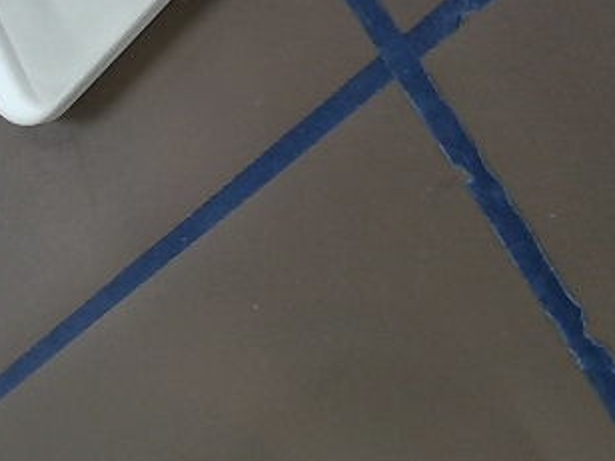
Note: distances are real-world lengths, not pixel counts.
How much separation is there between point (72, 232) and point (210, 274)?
7.8 cm

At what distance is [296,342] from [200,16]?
0.128 meters

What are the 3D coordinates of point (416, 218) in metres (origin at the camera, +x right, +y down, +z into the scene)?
(0.035, -0.004, 0.306)

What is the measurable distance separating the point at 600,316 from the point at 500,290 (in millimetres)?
30

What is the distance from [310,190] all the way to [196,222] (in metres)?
0.054

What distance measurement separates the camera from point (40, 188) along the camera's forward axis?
1.330 ft

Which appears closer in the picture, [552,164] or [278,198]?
[552,164]

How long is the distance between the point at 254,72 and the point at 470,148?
0.287 ft

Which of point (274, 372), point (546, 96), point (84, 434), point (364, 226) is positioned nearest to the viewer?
point (546, 96)

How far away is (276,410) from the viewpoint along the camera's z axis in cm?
34.3

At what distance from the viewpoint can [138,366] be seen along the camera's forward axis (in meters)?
0.380

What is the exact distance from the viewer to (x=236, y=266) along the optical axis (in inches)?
13.69

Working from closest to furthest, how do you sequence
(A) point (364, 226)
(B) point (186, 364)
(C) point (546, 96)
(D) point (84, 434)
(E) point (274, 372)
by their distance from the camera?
(C) point (546, 96) < (A) point (364, 226) < (E) point (274, 372) < (B) point (186, 364) < (D) point (84, 434)

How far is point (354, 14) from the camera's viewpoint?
0.312 m

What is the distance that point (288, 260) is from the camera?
1.100 ft

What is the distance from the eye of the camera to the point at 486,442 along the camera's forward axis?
300mm

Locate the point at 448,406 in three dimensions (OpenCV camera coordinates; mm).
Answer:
(44, 56, 306)

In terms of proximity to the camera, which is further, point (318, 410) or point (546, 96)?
point (318, 410)

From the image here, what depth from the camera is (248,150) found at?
1.117ft

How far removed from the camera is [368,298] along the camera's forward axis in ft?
1.045

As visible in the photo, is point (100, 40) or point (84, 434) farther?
point (84, 434)

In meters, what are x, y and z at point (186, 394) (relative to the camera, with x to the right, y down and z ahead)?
(-0.048, 0.065, 0.367)

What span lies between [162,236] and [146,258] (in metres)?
0.013
